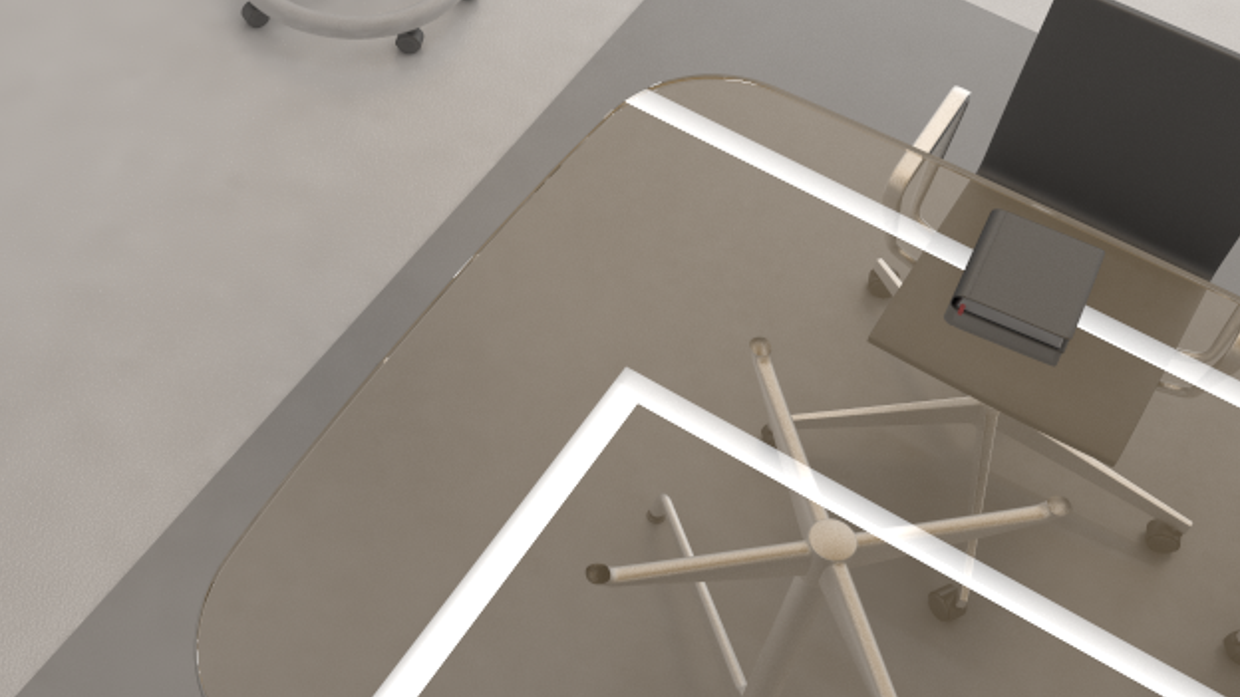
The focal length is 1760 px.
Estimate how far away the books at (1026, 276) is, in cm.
244.7
